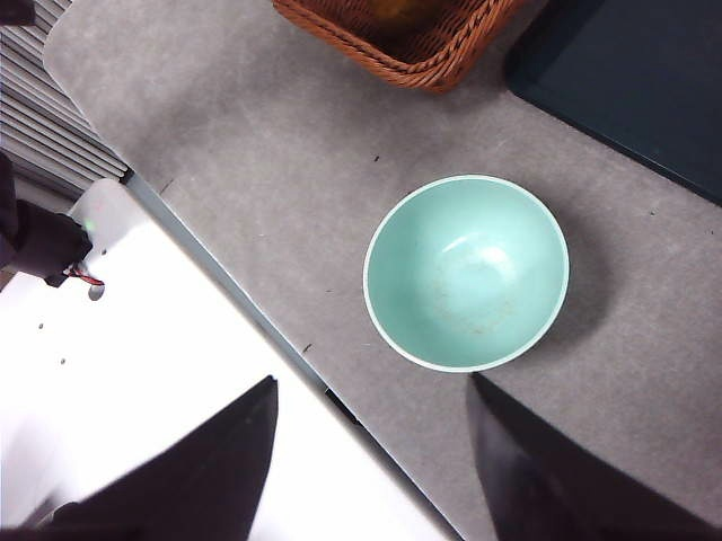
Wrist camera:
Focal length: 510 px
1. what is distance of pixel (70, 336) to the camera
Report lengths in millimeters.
Pixel (70, 336) sits about 469 mm away.
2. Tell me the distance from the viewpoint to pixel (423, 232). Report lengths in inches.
It's about 13.3 in away.
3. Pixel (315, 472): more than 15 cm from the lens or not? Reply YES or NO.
YES.
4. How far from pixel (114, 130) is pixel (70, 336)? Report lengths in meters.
It's about 0.215 m.
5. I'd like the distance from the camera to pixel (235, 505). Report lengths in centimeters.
It's 9.5 cm away.
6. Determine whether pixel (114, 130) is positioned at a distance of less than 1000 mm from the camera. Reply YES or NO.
YES.
